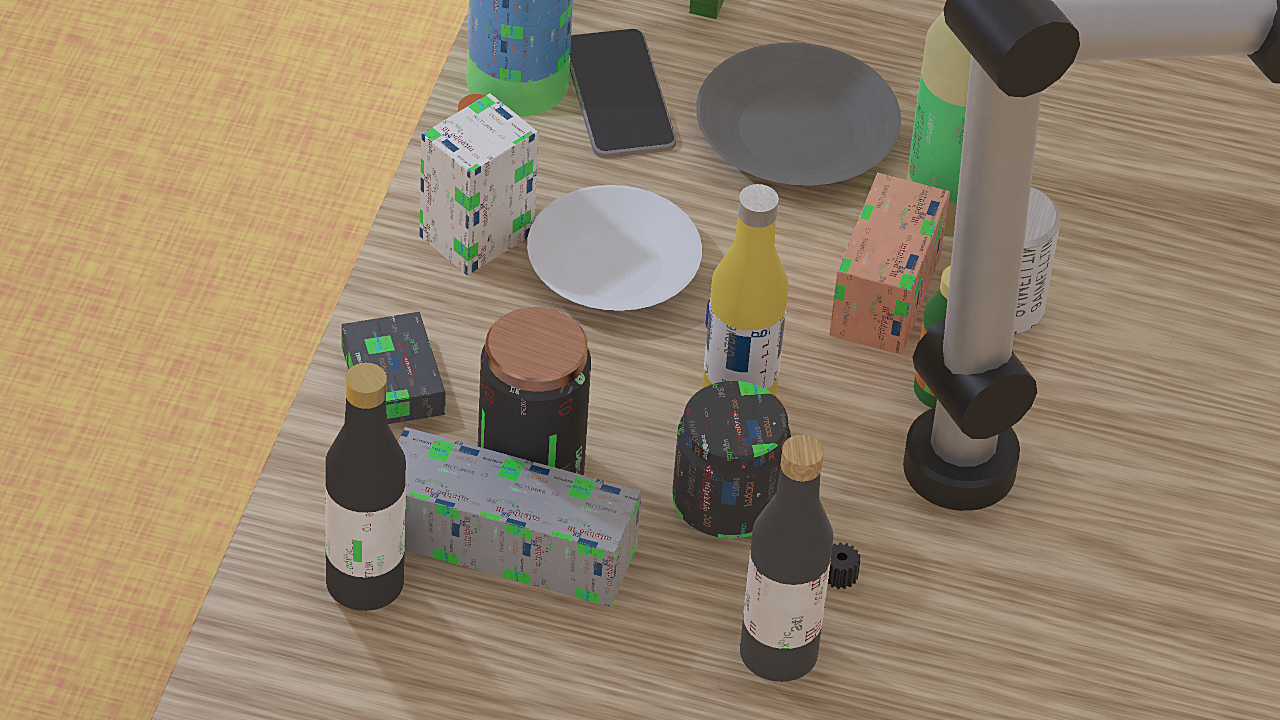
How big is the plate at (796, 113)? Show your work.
True size ≈ 17.5 cm
Opposite edges: (696, 108), (900, 119)
Size in the image = √((900 - 696)² + (119 - 108)²) = 204 px
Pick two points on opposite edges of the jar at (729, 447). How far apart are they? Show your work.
True size ≈ 12.1 cm
Opposite edges: (707, 533), (746, 383)
Size in the image = √((746 - 707)² + (533 - 383)²) = 155 px
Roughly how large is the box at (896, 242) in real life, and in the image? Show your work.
True size ≈ 14.3 cm
Opposite edges: (858, 342), (919, 183)
Size in the image = √((919 - 858)² + (342 - 183)²) = 170 px
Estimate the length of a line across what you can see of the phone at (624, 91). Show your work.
True size ≈ 7.2 cm
Opposite edges: (580, 104), (658, 82)
Size in the image = √((658 - 580)² + (104 - 82)²) = 81 px
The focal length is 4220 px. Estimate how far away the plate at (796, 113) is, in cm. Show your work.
Distance = focal length × true size / size in the image = 4220 × 17.5 / 204 = 362.0 cm
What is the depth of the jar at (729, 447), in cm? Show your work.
Distance = focal length × true size / size in the image = 4220 × 12.1 / 155 = 329.4 cm
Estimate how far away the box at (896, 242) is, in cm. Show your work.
Distance = focal length × true size / size in the image = 4220 × 14.3 / 170 = 355.0 cm
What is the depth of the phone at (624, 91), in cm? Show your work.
Distance = focal length × true size / size in the image = 4220 × 7.2 / 81 = 375.1 cm
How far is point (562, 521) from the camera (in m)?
3.21
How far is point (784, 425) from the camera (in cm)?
324.4
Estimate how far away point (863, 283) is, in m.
3.39
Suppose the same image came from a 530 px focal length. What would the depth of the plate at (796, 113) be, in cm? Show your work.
Distance = focal length × true size / size in the image = 530 × 17.5 / 204 = 45.5 cm
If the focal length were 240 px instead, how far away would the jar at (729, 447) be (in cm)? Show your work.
Distance = focal length × true size / size in the image = 240 × 12.1 / 155 = 18.7 cm
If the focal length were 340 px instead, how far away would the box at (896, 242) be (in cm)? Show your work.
Distance = focal length × true size / size in the image = 340 × 14.3 / 170 = 28.6 cm
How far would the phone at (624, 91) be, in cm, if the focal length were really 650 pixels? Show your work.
Distance = focal length × true size / size in the image = 650 × 7.2 / 81 = 57.8 cm
